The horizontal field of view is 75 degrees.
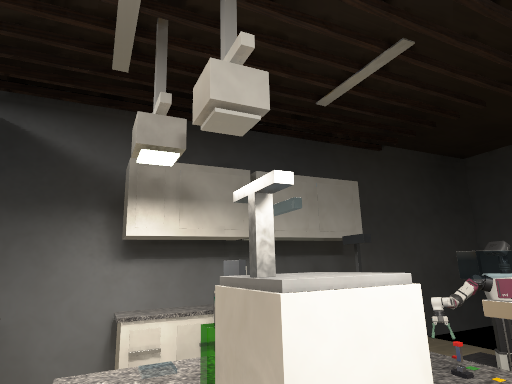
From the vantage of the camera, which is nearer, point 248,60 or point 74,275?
point 248,60

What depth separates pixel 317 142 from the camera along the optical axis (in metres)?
6.654

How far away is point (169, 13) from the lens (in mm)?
3196

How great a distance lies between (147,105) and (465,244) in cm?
776.1

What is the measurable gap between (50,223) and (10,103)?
5.638 feet

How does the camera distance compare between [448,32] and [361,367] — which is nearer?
[361,367]

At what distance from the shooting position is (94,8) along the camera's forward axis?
3.311m

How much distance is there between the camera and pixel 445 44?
4.023 metres

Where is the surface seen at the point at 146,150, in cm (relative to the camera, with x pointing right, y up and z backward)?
(-97.7, 37.0, -295.9)

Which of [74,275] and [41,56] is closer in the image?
[41,56]

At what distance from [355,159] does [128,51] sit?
493.3 centimetres

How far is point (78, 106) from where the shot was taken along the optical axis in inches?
190.63

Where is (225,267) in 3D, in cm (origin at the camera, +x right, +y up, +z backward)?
(-26.9, -66.6, -292.7)

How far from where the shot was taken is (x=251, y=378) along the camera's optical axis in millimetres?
1392

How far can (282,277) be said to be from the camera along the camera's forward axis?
146.4 cm

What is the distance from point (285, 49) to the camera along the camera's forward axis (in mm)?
3760

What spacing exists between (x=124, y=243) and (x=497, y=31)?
17.715 feet

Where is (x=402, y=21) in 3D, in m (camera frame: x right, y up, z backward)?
(1.489, 1.733, -3.373)

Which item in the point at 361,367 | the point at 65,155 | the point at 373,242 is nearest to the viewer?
the point at 361,367

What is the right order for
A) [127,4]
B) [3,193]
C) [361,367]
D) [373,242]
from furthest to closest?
[373,242] > [3,193] > [127,4] > [361,367]

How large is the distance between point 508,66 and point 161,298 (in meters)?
5.578

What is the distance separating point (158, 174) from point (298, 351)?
11.730 ft

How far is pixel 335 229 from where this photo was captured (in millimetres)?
5450
